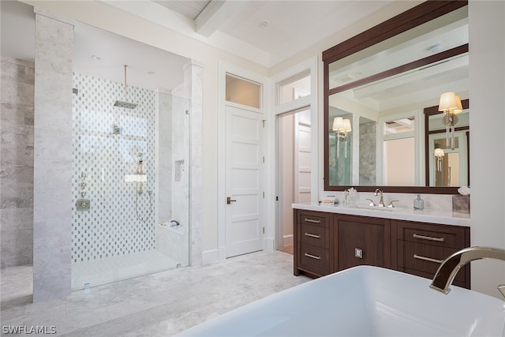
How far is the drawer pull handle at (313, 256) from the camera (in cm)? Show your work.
Edge pixels: (304, 254), (320, 258)
Physical size ~ 19.8 cm
Size in the image = sqrt((320 - 304)**2 + (258 - 254)**2) = 16 px
Focal length ~ 250 px
Depth = focal length * physical size / size in the image = 250 * 19.8 / 16 = 309.4 cm
